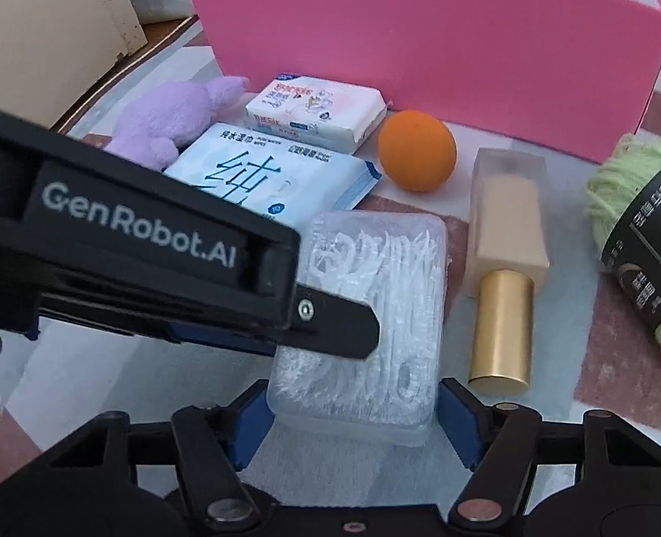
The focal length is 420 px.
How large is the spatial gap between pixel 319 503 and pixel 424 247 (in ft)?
0.354

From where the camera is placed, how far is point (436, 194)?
218 millimetres

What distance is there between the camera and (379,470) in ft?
0.482

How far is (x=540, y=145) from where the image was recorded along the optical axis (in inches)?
9.04

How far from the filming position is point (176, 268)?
6.8cm

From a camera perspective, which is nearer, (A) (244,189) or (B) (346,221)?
(B) (346,221)

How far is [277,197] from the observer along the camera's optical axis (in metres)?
0.202

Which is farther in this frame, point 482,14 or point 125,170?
point 482,14

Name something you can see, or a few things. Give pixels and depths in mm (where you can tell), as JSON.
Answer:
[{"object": "pink cardboard box", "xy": [433, 64], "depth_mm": 215}, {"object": "clear rectangular plastic box", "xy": [403, 324]}, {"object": "gold cap", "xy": [502, 332], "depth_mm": 145}]

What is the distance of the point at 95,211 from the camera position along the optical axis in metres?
0.058

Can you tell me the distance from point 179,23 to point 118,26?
0.082 m

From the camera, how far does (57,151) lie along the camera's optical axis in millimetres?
52

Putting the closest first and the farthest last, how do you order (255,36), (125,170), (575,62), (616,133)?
(125,170)
(575,62)
(616,133)
(255,36)

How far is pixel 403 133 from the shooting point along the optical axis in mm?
205

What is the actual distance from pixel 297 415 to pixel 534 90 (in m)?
0.201

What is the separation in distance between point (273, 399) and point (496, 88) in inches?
7.78

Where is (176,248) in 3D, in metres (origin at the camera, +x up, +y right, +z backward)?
(0.003, -0.026, -0.068)

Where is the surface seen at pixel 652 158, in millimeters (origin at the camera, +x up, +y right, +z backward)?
(48, 131, -133)
